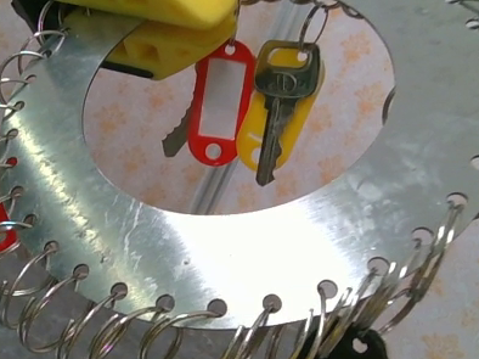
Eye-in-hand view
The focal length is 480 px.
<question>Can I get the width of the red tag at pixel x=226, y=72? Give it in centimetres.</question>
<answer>2.1 centimetres</answer>
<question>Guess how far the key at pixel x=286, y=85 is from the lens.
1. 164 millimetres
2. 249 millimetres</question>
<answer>1</answer>
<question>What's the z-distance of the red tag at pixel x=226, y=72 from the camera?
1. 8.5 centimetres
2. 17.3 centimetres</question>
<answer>2</answer>
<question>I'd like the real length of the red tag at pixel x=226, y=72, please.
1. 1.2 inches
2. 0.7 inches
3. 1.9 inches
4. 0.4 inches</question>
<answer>3</answer>
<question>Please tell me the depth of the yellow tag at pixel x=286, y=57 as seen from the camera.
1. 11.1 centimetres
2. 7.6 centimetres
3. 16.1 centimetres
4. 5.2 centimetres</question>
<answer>3</answer>
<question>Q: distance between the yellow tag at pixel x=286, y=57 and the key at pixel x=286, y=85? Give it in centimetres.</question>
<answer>0.9 centimetres</answer>
